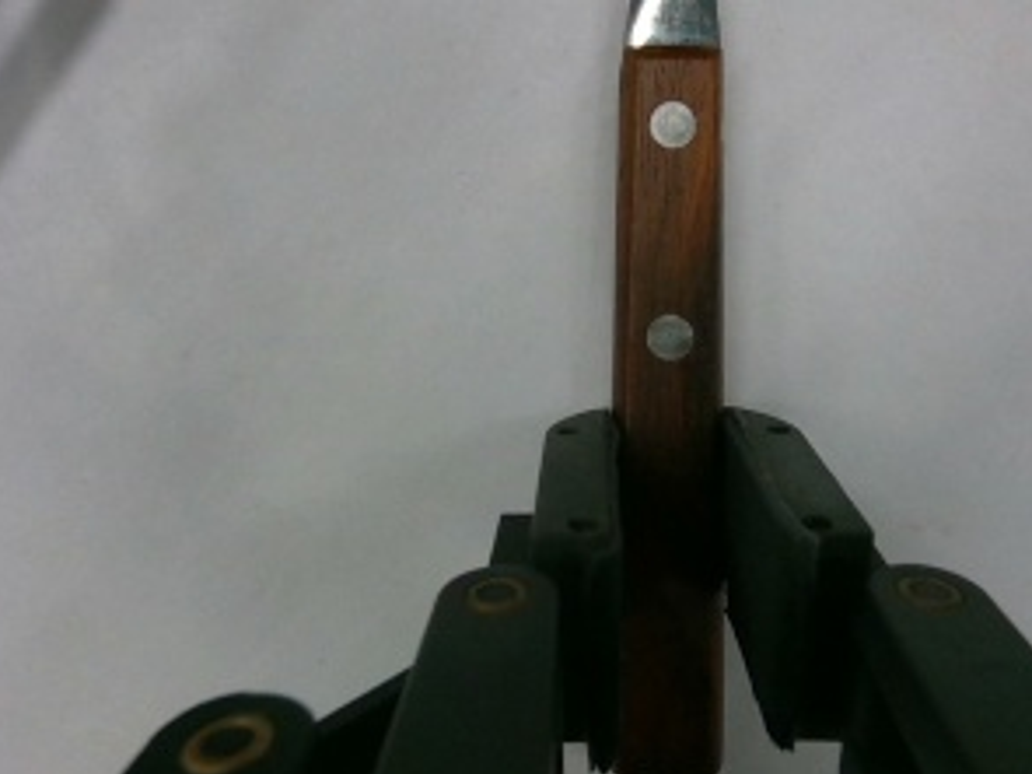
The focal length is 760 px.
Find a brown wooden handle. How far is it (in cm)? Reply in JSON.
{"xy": [669, 190], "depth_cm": 8.9}
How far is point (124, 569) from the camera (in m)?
0.111
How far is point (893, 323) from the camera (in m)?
0.106
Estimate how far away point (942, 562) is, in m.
0.108
